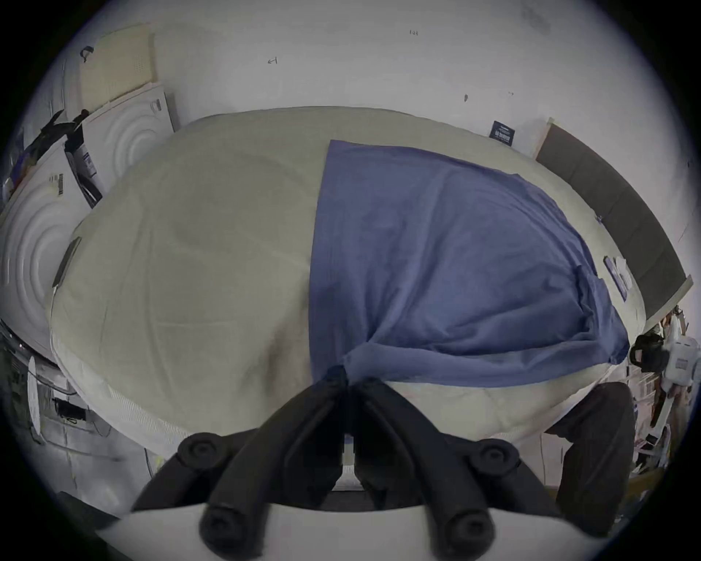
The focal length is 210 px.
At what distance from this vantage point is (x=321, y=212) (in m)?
0.242

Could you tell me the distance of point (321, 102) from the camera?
753 millimetres

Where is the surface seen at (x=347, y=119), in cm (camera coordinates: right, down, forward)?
(-1.2, -53.9, 55.4)

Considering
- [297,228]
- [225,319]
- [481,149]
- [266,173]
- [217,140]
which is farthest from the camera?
[481,149]

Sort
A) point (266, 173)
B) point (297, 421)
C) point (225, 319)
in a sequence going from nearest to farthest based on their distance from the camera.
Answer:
1. point (297, 421)
2. point (225, 319)
3. point (266, 173)

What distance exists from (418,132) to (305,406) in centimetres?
75.6

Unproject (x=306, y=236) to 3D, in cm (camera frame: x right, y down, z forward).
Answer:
(-4.9, -4.9, 21.9)

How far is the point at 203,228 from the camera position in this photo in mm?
220

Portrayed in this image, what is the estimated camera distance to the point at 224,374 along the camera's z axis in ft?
0.466

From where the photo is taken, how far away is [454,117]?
0.782 m

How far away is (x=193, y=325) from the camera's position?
15.8cm

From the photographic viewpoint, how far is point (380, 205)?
0.258m

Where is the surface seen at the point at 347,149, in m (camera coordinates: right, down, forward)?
(-0.007, -0.256, 0.350)

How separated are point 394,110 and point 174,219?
1053 mm

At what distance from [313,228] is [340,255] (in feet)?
0.162

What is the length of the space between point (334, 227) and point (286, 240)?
56mm

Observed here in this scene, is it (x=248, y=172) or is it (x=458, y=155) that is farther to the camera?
(x=458, y=155)

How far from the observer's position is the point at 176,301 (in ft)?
0.544

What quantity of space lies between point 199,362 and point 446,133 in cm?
95.1

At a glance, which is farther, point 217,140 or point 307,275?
point 217,140

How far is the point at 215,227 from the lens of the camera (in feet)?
0.726

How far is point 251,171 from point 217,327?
272mm

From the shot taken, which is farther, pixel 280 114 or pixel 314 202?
pixel 280 114
